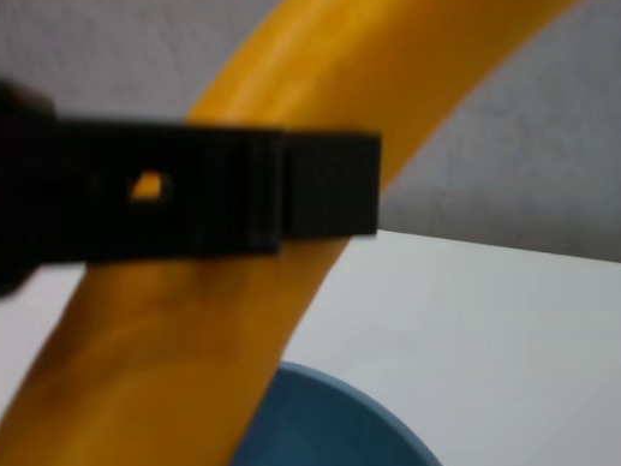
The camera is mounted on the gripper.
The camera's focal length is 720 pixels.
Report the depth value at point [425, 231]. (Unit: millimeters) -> 645 millimeters
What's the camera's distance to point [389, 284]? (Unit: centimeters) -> 55.8 centimeters
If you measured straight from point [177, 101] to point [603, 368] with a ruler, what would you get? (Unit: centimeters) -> 45.8 centimeters
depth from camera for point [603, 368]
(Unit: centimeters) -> 44.5 centimeters
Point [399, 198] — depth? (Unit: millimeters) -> 642 millimeters
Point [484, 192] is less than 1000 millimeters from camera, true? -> yes
